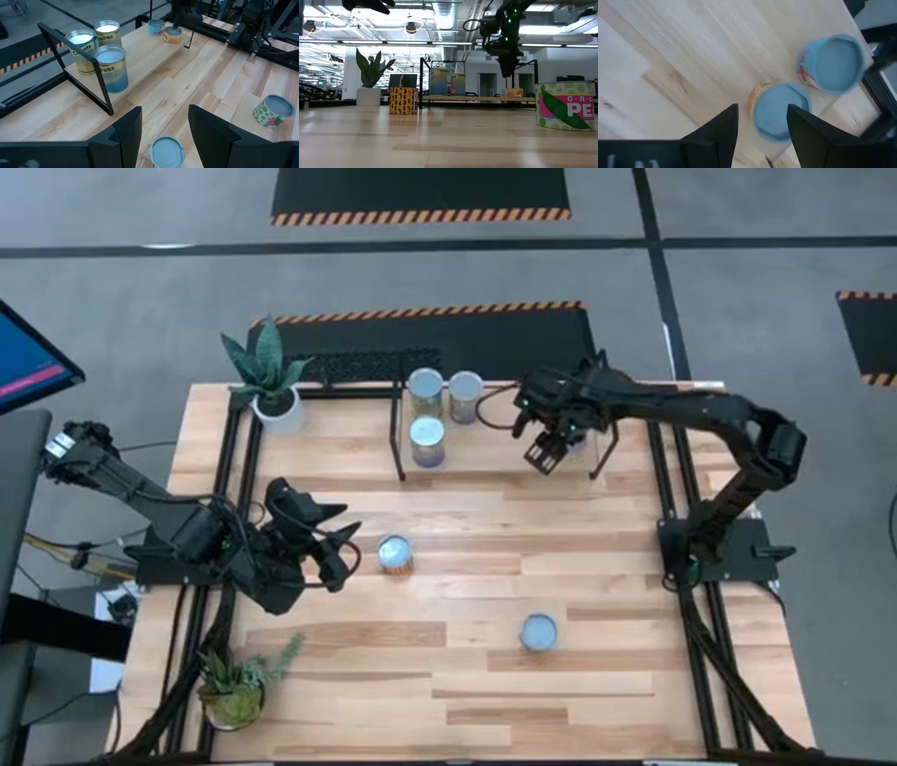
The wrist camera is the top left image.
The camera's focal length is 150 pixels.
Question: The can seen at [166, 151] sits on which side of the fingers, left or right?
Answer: Right!

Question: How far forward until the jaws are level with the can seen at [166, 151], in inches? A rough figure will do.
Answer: 5 in.

